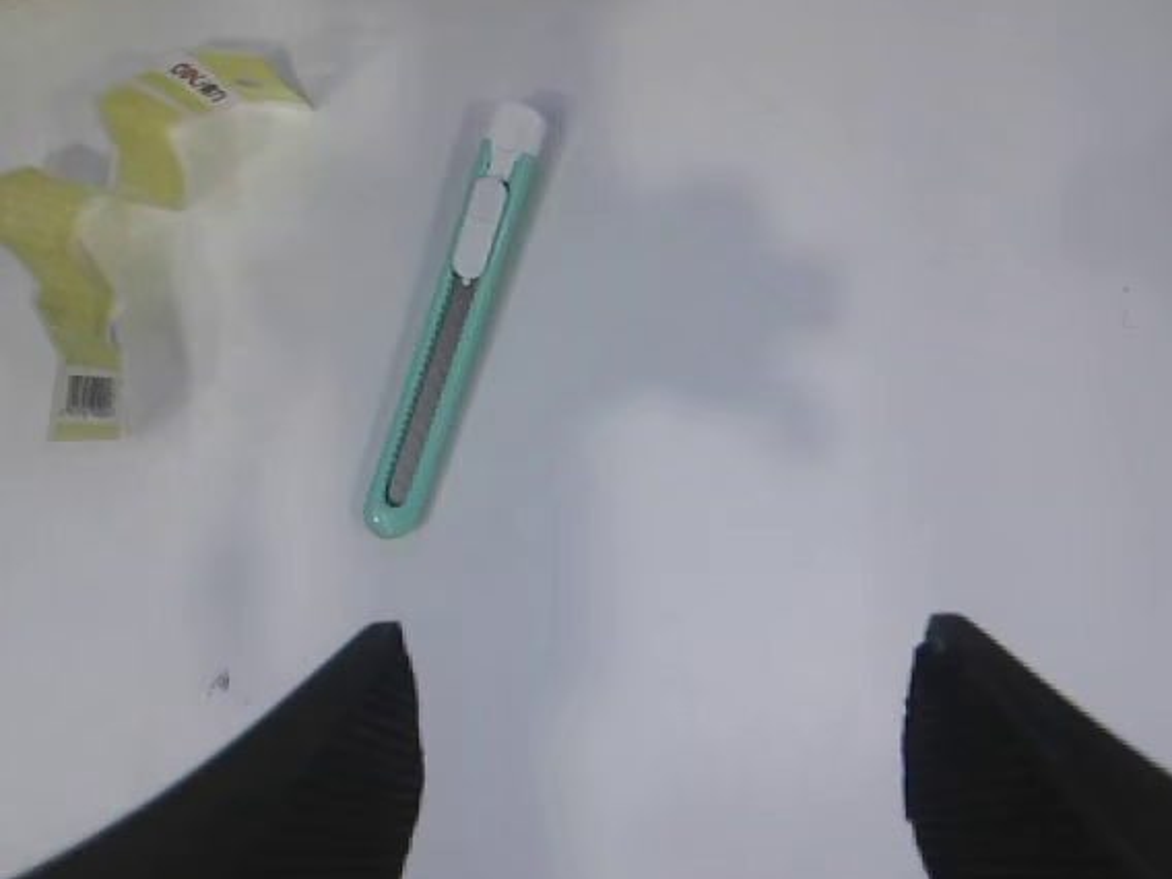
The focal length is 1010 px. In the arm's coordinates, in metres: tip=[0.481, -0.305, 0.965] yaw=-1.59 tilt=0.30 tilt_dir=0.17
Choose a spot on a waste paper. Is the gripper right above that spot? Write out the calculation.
Waste paper: at (75, 296)
Where the gripper would land: (679, 449)
Offset right in the picture ≈ -0.163 m
Offset up in the picture ≈ 0.044 m
Picture right, in the arm's axes = (cos(yaw), sin(yaw)) = (cos(-1.59), sin(-1.59)) = (-0.019, -1.000)
Picture up, in the arm's axes = (-sin(yaw), cos(yaw)) = (1.000, -0.019)
Move = offset right × picture right + offset up × picture up = -0.163 × (-0.019, -1.000) + 0.044 × (1.000, -0.019) = (0.047, 0.162) m
Goal = tip + move = (0.481, -0.305) + (0.047, 0.162) = (0.528, -0.143) m
Length of the move = √(0.047² + 0.162²) = 0.169 m
Lined up (within 0.02 m)? 0.169 ≥ 0.02, so no
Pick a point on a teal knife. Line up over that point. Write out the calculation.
Teal knife: at (454, 351)
Where the gripper would land: (679, 449)
Offset right in the picture ≈ -0.063 m
Offset up in the picture ≈ 0.028 m
Picture right, in the arm's axes = (cos(yaw), sin(yaw)) = (cos(-1.59), sin(-1.59)) = (-0.019, -1.000)
Picture up, in the arm's axes = (-sin(yaw), cos(yaw)) = (1.000, -0.019)
Move = offset right × picture right + offset up × picture up = -0.063 × (-0.019, -1.000) + 0.028 × (1.000, -0.019) = (0.029, 0.062) m
Goal = tip + move = (0.481, -0.305) + (0.029, 0.062) = (0.510, -0.243) m
Length of the move = √(0.029² + 0.062²) = 0.068 m
Already lined up (within 0.02 m)? 0.068 ≥ 0.02, so no
